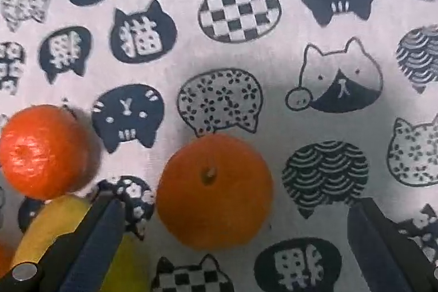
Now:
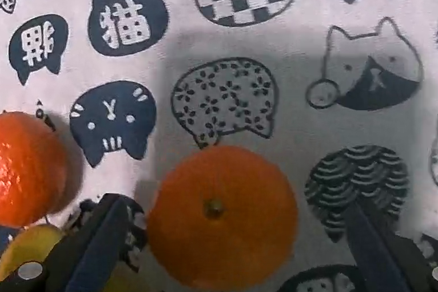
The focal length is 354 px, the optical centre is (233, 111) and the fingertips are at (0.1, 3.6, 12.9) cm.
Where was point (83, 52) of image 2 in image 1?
[104, 59]
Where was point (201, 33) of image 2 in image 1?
[203, 48]
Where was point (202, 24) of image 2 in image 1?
[203, 41]
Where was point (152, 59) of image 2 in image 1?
[163, 67]
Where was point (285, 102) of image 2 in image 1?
[268, 105]
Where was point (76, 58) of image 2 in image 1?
[99, 63]
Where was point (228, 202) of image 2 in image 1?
[220, 182]
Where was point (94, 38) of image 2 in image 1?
[114, 48]
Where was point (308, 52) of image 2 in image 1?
[288, 65]
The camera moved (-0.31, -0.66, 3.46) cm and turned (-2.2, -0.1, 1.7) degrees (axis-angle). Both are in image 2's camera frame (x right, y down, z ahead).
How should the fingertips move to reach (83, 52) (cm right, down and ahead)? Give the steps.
Match in image 1: (104, 59)
Lens distortion: too large to triangulate
Depth by eye: about 14.8 cm
Right of the camera: about -6.8 cm
Down from the camera: about -2.6 cm
From the fingertips = (right, down, depth) - fingertips = (-6.8, -2.6, 14.8) - (0.1, 3.6, 12.9) = (-6.9, -6.2, 1.9) cm
Between the fingers? no
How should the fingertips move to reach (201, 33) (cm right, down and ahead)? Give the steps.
Match in image 1: (203, 48)
Lens distortion: small
Without the rotation = (203, 48) rotated by (2.2, 0.1, -1.7) degrees = (201, 35)
Parallax in y = 35 - 33 = 2 px, too small to triangulate
Depth by eye: about 14.1 cm
Right of the camera = (x - centre x) * depth / focal length = (201 - 233) * 14.1 / 354 = -1.3 cm
Down from the camera = (y - centre y) * depth / focal length = (33 - 111) * 14.1 / 354 = -3.1 cm
From the fingertips = (right, down, depth) - fingertips = (-1.3, -3.1, 14.1) - (0.1, 3.6, 12.9) = (-1.4, -6.7, 1.2) cm
Between the fingers? no
